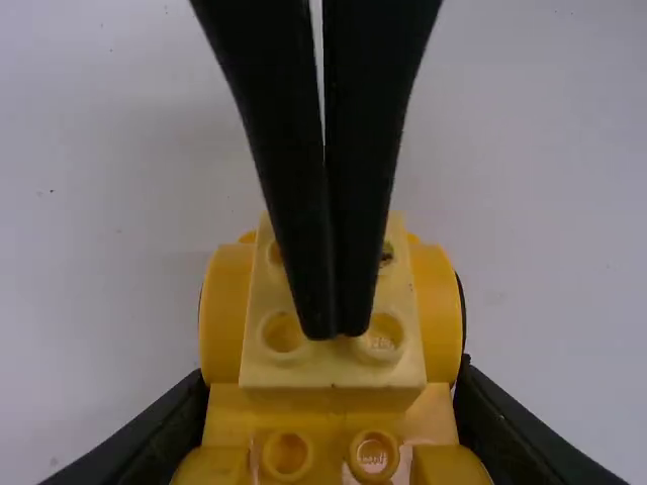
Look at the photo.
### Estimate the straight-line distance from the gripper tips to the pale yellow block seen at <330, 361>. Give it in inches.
1.1 inches

